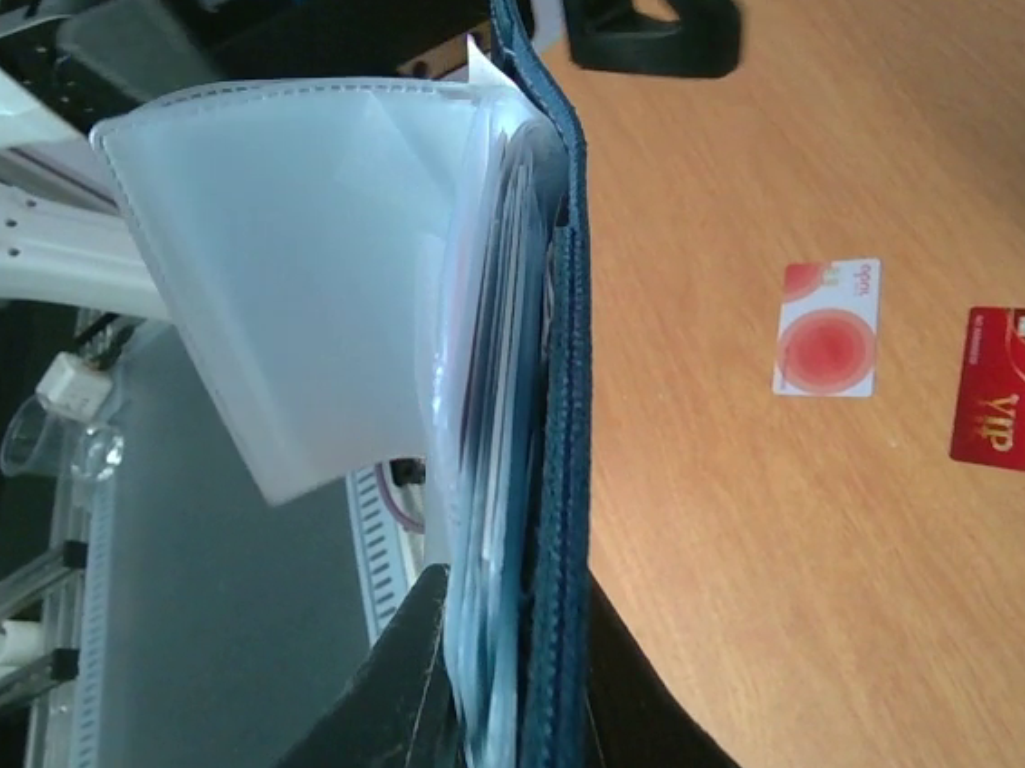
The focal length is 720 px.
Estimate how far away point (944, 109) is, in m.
0.425
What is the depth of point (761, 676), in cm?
37.0
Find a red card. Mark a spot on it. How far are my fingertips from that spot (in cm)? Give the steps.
Where the fingertips would meet: at (504, 600), depth ≈ 9.5 cm
Red card: at (1022, 379), depth ≈ 35.2 cm
Ahead = object depth - fingertip depth = 35.2 - 9.5 = 25.7 cm
Right of the fingertips ≈ 26.0 cm
Down from the fingertips ≈ -1.8 cm
Total distance = √(ahead² + right² + down²) = √(25.7² + 26.0² + (-1.8)²) = 36.6 cm
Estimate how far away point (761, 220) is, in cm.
46.7
